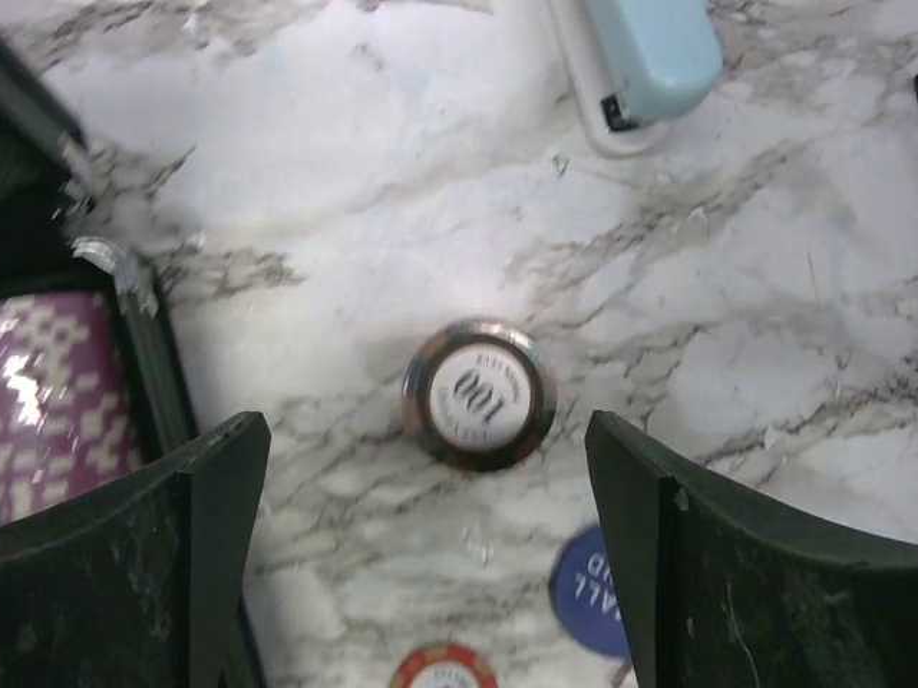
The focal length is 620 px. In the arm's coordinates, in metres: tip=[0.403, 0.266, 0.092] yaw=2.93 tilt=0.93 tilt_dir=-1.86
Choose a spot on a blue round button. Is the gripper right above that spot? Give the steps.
Blue round button: at (584, 595)
Spot straight below the gripper: (426, 424)
Error right in the image ~ 0.062 m
Error up in the image ~ -0.068 m
Image right, in the arm's axes = (cos(yaw), sin(yaw)) = (cos(2.93), sin(2.93)) = (-0.978, 0.210)
Image up, in the arm's axes = (-sin(yaw), cos(yaw)) = (-0.210, -0.978)
Move = error right * image right + error up * image up = 0.062 * (-0.978, 0.210) + (-0.068) * (-0.210, -0.978) = (-0.046, 0.080) m
New position = tip + move = (0.403, 0.266) + (-0.046, 0.080) = (0.357, 0.346) m
Distance to move = sqrt((-0.046)**2 + 0.080**2) = 0.092 m
Lined up (within 0.02 m)? 0.092 >= 0.02, so no
